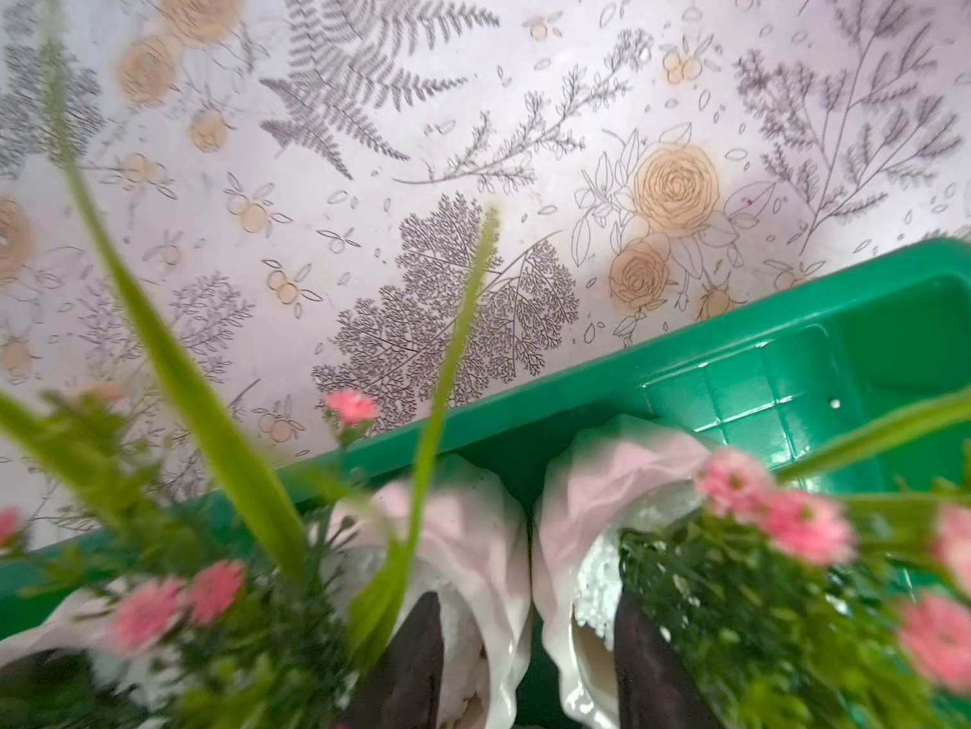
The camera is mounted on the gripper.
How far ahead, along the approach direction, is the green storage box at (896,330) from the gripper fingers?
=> 8.2 centimetres.
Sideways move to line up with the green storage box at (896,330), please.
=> Should be 13.2 centimetres to the right.
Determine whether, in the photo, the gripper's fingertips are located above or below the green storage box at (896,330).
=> In the photo, the gripper's fingertips are below the green storage box at (896,330).
